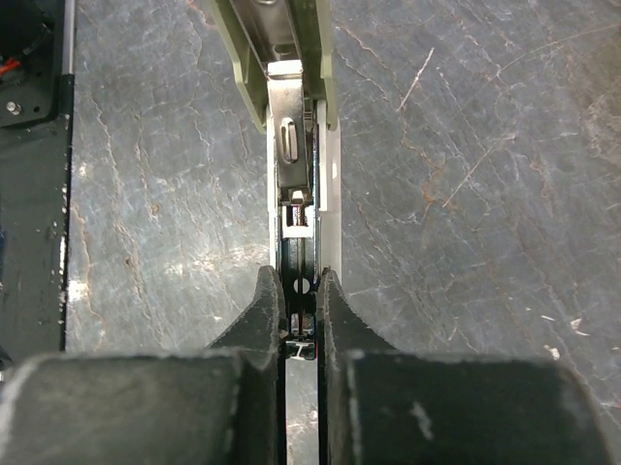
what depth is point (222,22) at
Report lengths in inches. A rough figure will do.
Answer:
4 in
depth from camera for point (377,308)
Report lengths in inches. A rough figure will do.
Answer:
11 in
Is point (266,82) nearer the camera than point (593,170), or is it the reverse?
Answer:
point (266,82)
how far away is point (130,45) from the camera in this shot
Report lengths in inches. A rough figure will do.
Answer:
14 in
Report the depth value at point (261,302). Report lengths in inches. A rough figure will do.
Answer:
4 in
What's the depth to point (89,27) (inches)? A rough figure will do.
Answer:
15 in
